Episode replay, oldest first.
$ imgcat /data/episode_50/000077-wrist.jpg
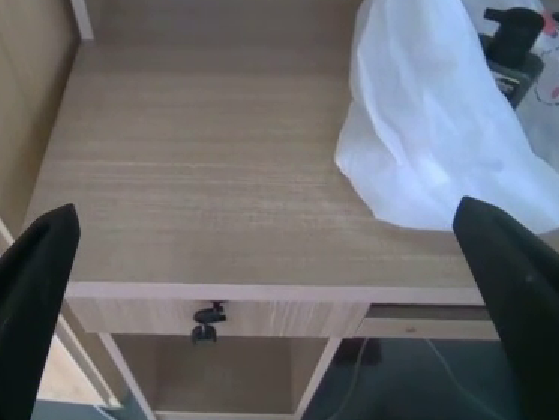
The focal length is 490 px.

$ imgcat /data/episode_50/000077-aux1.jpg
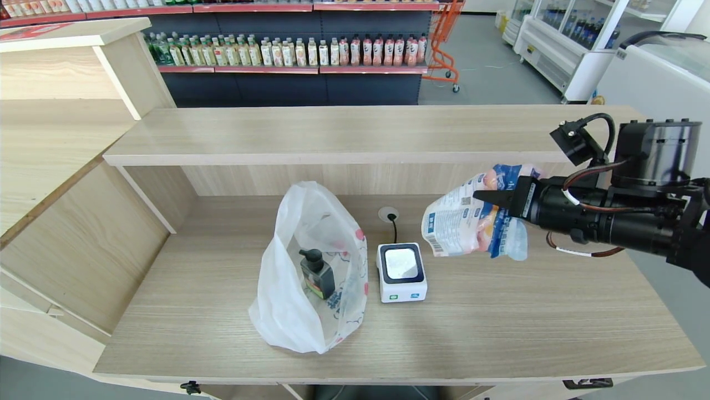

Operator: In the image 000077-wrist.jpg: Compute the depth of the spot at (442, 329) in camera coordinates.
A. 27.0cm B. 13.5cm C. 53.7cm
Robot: C
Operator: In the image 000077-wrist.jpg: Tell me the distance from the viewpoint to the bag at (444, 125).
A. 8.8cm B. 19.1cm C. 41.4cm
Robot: C
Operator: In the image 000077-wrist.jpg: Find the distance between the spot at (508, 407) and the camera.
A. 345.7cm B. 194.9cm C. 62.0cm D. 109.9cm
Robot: D
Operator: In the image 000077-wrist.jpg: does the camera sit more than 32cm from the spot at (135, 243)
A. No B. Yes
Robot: B
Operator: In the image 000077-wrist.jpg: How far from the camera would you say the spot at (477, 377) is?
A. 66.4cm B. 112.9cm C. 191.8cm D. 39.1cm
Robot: B
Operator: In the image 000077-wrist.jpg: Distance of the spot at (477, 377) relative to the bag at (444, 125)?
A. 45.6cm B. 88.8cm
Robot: B
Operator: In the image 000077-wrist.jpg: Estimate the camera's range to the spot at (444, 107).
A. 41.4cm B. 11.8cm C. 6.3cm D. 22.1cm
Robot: A
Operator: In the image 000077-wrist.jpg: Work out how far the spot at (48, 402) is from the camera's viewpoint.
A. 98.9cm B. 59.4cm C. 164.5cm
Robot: A
